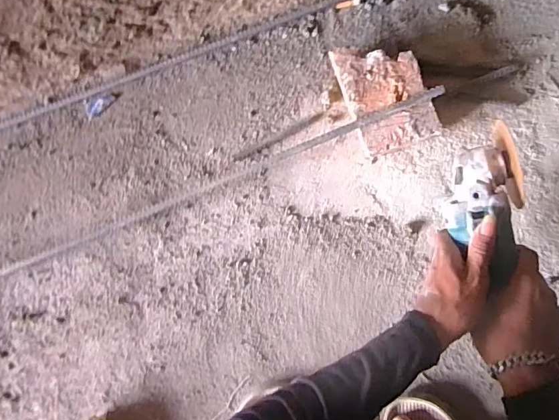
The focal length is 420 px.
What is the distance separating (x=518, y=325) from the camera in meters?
0.36

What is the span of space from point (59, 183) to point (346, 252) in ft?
1.39

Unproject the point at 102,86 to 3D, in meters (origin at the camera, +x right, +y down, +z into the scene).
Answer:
(-0.252, -0.180, 0.655)

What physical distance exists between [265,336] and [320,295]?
3.62 inches

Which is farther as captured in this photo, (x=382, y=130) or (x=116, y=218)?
(x=116, y=218)

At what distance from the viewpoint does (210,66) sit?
0.62m

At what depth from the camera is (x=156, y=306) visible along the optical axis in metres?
0.60

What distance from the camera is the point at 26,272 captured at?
0.65 m

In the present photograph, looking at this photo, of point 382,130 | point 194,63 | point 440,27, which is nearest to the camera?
point 382,130

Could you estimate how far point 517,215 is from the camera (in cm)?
50.7

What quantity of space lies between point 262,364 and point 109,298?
23.0 cm

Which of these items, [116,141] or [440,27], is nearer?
[440,27]

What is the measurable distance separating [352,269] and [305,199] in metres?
0.11

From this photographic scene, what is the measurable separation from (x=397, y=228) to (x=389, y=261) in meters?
0.04

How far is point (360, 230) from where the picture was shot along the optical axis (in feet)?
1.81

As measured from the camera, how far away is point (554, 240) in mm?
496

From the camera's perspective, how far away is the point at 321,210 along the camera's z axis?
568mm

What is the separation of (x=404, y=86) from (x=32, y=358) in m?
0.62

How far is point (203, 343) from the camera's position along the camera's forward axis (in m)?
0.58

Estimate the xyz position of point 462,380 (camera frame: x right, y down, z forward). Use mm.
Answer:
(232, 215, 505)

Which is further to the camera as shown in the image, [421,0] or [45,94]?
[45,94]

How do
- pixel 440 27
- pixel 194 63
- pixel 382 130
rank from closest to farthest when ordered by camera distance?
pixel 382 130 → pixel 440 27 → pixel 194 63

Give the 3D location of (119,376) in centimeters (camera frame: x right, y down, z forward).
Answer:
(-20.8, 22.3, 60.3)
